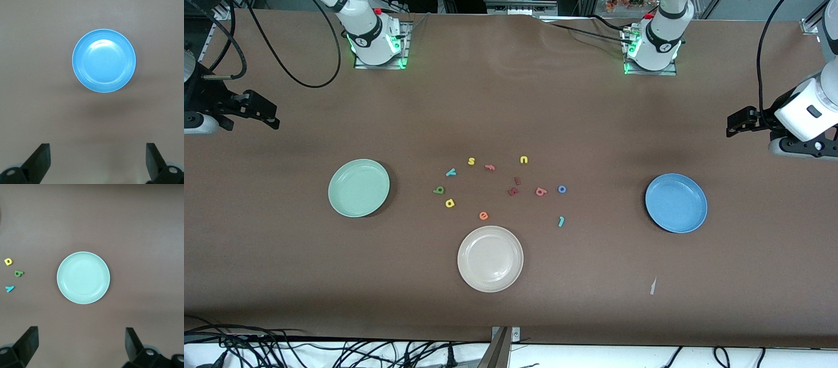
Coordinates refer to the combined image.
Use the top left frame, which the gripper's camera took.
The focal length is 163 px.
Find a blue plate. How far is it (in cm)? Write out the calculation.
Location: (104, 60)
Edge pixels: (72, 60), (135, 60)
Span in pixels = 135 - 72 = 63 px
Physical span ~ 19.6 cm
Distance from the camera = focal length * physical span / span in pixels = 163 * 19.6 / 63 = 50.7 cm
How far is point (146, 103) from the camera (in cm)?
55.7
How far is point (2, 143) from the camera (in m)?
0.60
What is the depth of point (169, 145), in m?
0.59
